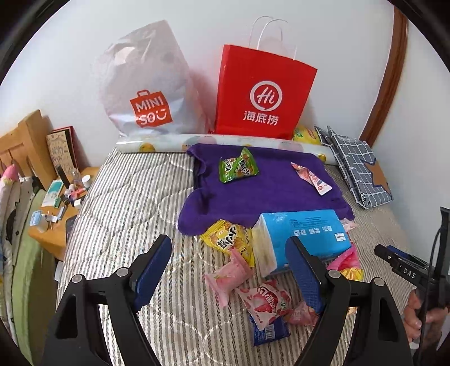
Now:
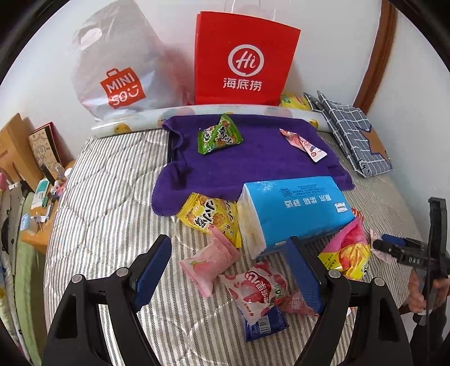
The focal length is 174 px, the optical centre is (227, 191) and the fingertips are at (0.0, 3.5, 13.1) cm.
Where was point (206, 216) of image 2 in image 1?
[228, 239]
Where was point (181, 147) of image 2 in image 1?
[204, 174]
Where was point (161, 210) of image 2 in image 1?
[186, 230]
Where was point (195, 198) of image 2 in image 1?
[221, 223]
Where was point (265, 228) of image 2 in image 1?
[276, 251]
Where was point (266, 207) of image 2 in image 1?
[278, 234]
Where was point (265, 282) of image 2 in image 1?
[273, 296]
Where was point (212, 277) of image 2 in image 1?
[229, 290]
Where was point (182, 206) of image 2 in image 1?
[207, 229]
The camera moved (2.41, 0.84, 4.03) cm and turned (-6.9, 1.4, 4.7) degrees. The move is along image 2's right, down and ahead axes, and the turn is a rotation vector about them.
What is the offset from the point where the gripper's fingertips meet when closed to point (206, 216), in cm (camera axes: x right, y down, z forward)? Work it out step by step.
Same point in image 1: (228, 239)
Lens distortion: small
With the camera's turn undone = (228, 239) rotated by (6.9, -1.4, -4.7) degrees = (227, 217)
Disparity in x = 227 - 206 = 21 px
Pixels from centre = 227 - 227 = 0 px
Depth = (focal length * move right - pixels from centre * move ahead) / disparity = (174 * 2.41 - 0 * 4.03) / 21 = (419.34 - 0) / 21 = 419.34 / 21 = 20.0 cm
Right of the camera = (x - centre x) * depth / focal length = (206 - 227) * 20.0 / 174 = -2.4 cm
Down from the camera = (y - centre y) * depth / focal length = (216 - 191) * 20.0 / 174 = 2.9 cm
From the fingertips = (right, down, depth) - fingertips = (-2.4, 2.9, 20.0) - (0.0, 3.5, 13.1) = (-2.4, -0.6, 6.9) cm
Between the fingers? no
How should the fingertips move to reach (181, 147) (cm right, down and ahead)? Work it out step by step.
Same point in image 1: (204, 174)
Lens distortion: too large to triangulate
Estimated depth: about 31.2 cm
Right of the camera: about -8.7 cm
Down from the camera: about -8.4 cm
From the fingertips = (right, down, depth) - fingertips = (-8.7, -8.4, 31.2) - (0.0, 3.5, 13.1) = (-8.7, -11.9, 18.1) cm
Between the fingers? no
